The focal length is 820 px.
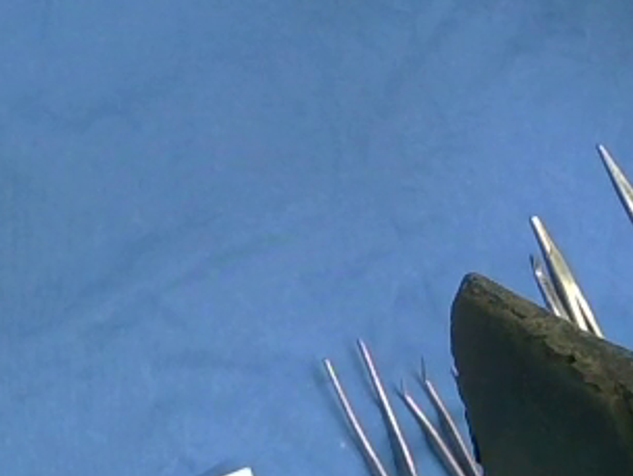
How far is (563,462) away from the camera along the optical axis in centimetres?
10.6

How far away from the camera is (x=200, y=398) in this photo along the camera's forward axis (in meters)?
0.344

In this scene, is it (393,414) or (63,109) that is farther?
(393,414)

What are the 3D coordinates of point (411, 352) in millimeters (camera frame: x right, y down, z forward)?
(43, 52, 389)

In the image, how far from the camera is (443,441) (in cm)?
38.7

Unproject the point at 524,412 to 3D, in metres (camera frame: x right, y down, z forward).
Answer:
(0.028, 0.024, 0.118)

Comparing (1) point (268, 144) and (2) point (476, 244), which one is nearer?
(1) point (268, 144)

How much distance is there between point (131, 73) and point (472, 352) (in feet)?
0.821

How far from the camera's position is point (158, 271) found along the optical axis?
344mm

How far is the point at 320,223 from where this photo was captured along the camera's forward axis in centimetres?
37.7

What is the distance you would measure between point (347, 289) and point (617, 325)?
15.2 centimetres

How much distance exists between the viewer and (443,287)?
1.311 feet

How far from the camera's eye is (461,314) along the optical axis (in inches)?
5.80

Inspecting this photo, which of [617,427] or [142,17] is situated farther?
[142,17]

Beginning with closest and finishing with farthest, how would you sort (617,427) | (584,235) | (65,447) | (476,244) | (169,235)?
1. (617,427)
2. (65,447)
3. (169,235)
4. (476,244)
5. (584,235)

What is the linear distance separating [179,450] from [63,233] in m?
0.101

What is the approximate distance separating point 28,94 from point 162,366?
12.8cm

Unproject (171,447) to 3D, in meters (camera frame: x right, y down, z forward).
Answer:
(-0.060, 0.086, 0.337)

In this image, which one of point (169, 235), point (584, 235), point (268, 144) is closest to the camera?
point (169, 235)

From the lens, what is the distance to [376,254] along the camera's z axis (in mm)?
387

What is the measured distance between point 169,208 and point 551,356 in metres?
0.258

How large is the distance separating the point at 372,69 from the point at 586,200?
135 millimetres

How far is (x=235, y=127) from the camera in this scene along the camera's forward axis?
14.41 inches
